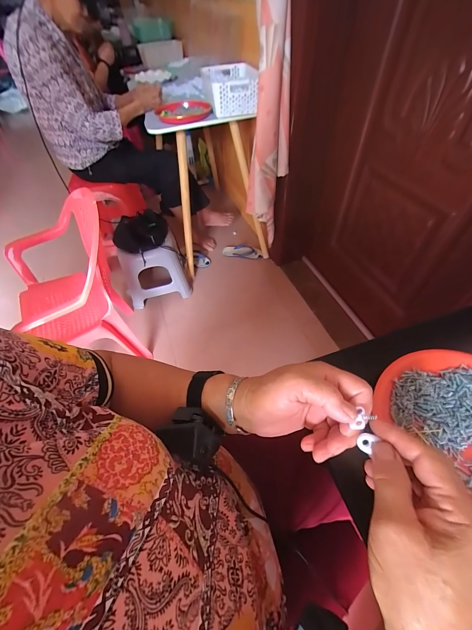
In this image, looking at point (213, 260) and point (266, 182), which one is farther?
point (213, 260)

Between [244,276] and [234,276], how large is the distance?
6.3 centimetres

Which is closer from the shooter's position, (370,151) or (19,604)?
(19,604)

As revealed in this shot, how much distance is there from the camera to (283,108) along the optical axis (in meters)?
0.973

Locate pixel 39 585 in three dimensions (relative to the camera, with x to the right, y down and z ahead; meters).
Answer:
(-0.096, 0.132, 0.132)

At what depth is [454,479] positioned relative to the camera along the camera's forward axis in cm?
17.6

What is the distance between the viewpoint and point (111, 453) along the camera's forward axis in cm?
19.7

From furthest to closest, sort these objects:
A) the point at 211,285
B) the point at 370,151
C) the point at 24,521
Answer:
the point at 211,285
the point at 370,151
the point at 24,521

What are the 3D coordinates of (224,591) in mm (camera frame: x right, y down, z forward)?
(-9, 215, 209)

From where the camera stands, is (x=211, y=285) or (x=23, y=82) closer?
(x=23, y=82)

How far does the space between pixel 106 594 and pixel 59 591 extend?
1.00 inches

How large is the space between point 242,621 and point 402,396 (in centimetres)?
25.2

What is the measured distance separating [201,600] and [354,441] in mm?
158

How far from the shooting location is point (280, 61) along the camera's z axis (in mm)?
848

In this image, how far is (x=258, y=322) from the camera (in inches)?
54.02

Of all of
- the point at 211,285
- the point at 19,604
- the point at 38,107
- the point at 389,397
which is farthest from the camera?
the point at 211,285

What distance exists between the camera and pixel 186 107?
3.697 feet

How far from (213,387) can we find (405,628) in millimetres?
195

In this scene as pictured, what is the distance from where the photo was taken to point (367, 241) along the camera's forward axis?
3.880 ft

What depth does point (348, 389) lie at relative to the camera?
227mm

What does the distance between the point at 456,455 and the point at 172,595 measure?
28.6 cm

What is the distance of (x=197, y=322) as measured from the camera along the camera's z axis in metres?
1.428

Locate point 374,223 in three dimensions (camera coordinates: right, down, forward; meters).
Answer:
(0.568, -0.378, 1.109)
